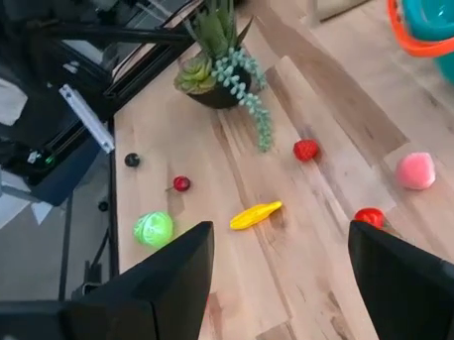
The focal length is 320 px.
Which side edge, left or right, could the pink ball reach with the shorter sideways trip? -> Right.
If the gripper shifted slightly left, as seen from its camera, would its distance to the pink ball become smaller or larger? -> Larger.
